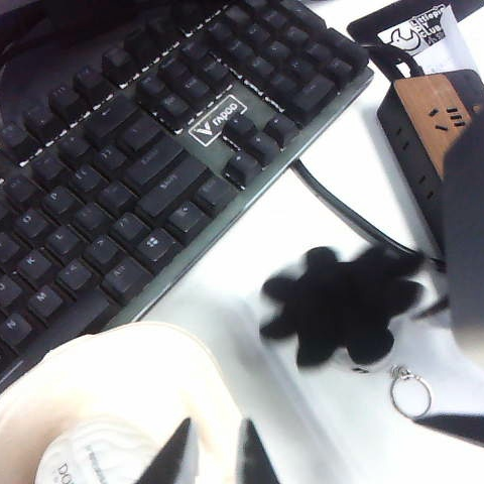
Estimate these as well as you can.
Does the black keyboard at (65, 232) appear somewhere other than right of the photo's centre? Yes
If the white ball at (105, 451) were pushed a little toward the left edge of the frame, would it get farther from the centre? Yes
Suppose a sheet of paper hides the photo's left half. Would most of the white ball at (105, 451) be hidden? Yes
